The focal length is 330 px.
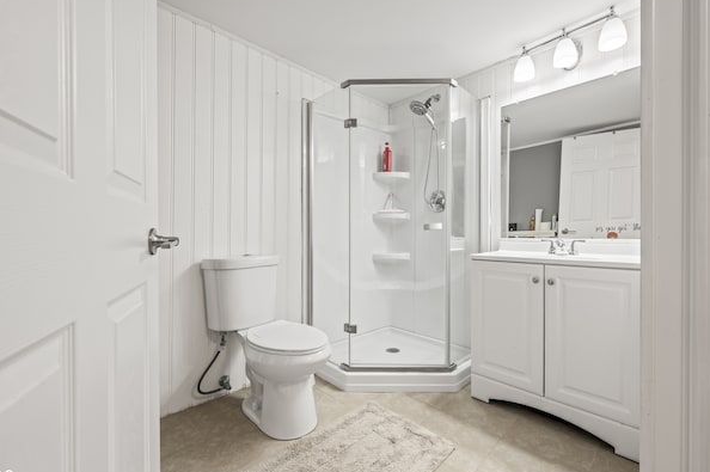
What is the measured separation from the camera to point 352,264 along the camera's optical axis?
2455mm

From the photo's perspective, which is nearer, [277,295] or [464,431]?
[464,431]

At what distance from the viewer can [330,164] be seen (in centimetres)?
250

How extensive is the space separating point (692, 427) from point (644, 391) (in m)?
0.10

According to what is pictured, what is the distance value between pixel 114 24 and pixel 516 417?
7.31ft

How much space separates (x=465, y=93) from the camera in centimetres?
235

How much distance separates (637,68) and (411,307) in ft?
6.67

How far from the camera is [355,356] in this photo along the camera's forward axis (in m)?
2.35

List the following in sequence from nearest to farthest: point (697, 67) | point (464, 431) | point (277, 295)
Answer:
point (697, 67), point (464, 431), point (277, 295)

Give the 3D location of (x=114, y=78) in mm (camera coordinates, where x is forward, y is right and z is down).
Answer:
(649, -458, -301)

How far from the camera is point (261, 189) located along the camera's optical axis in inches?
88.9

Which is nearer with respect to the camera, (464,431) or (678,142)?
(678,142)

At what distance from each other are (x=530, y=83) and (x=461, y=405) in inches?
83.0

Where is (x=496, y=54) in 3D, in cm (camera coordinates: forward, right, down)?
(225, 97, -123)

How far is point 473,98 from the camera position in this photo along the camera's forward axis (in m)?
2.45

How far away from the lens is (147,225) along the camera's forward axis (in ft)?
2.82

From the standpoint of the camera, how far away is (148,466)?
84 cm

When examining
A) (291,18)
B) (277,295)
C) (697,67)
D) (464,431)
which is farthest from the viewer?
(277,295)

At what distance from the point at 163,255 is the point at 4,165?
1662mm

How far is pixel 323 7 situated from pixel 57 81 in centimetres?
175

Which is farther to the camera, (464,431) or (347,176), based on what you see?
(347,176)

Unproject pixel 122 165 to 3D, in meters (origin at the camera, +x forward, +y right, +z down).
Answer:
(0.69, -0.47, -0.14)

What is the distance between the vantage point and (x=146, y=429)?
0.83 meters
